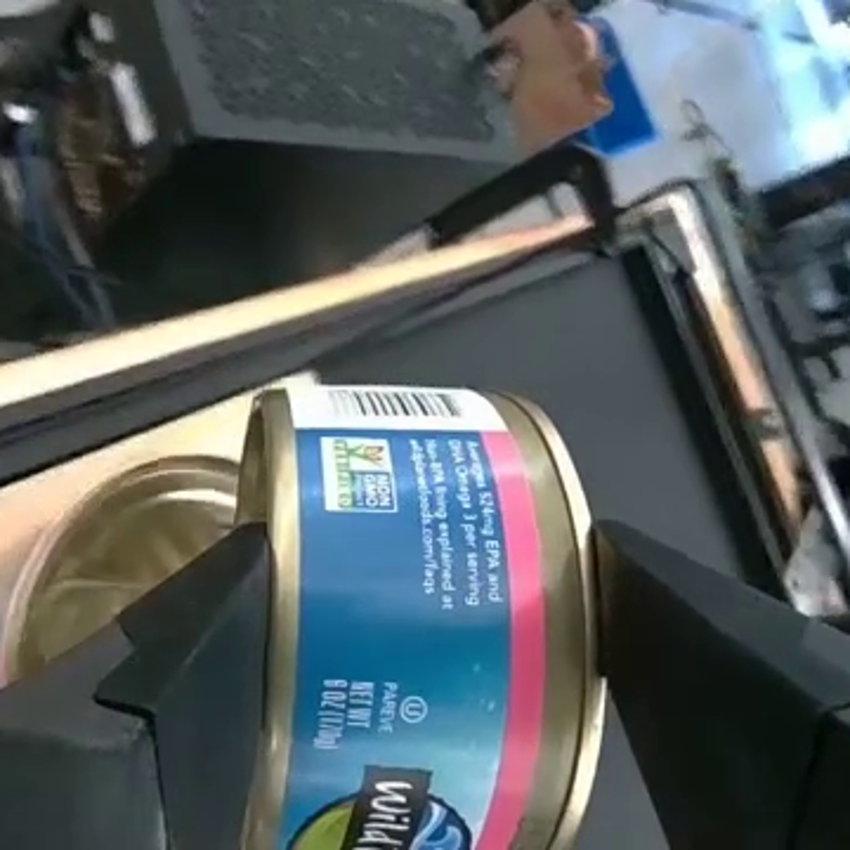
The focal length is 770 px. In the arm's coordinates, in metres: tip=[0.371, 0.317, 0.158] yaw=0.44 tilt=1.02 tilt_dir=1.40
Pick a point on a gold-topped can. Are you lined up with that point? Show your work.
Gold-topped can: pixel (102, 567)
Spot straight below the gripper: (424, 564)
Gap right in the image ≈ -0.014 m
Gap up in the image ≈ 0.011 m
Image right, in the arm's axes = (cos(yaw), sin(yaw)) = (cos(0.44), sin(0.44)) = (0.905, 0.426)
Image up, in the arm's axes = (-sin(yaw), cos(yaw)) = (-0.426, 0.905)
Move = gap right × image right + gap up × image up = -0.014 × (0.905, 0.426) + 0.011 × (-0.426, 0.905) = (-0.017, 0.004) m
New position = tip + move = (0.371, 0.317) + (-0.017, 0.004) = (0.354, 0.321) m
Distance to move = √((-0.017)² + 0.004²) = 0.017 m
Lined up (within 0.02 m)? 0.017 < 0.02, so yes
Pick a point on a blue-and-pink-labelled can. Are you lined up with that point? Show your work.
Blue-and-pink-labelled can: pixel (416, 617)
Spot straight below the gripper: (424, 564)
Gap right in the image ≈ -0.011 m
Gap up in the image ≈ -0.010 m
Image right, in the arm's axes = (cos(yaw), sin(yaw)) = (cos(0.44), sin(0.44)) = (0.905, 0.426)
Image up, in the arm's axes = (-sin(yaw), cos(yaw)) = (-0.426, 0.905)
Move = gap right × image right + gap up × image up = -0.011 × (0.905, 0.426) + (-0.010) × (-0.426, 0.905) = (-0.006, -0.014) m
New position = tip + move = (0.371, 0.317) + (-0.006, -0.014) = (0.365, 0.303) m
Distance to move = √((-0.006)² + (-0.014)²) = 0.015 m
Lined up (within 0.02 m)? 0.015 < 0.02, so yes
